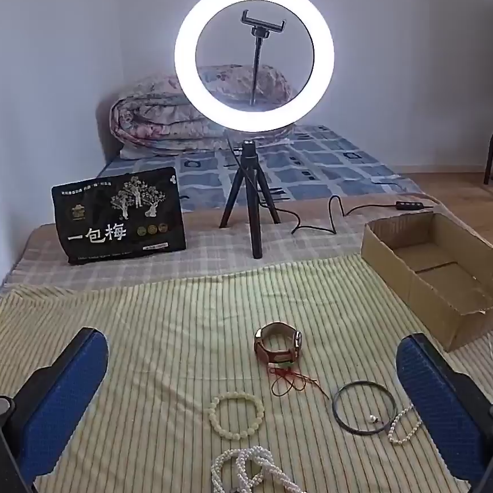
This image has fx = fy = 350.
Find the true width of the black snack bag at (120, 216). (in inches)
I'd estimate 5.8 inches.

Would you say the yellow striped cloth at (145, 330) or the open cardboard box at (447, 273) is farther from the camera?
The open cardboard box, by depth.

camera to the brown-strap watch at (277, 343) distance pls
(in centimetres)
Maybe 41.9 centimetres.

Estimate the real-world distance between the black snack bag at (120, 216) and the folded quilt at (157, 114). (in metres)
Just about 0.763 metres.

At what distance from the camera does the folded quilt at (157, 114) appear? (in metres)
It's 1.225 metres away.

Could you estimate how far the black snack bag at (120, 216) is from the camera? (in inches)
Depth: 23.5 inches.

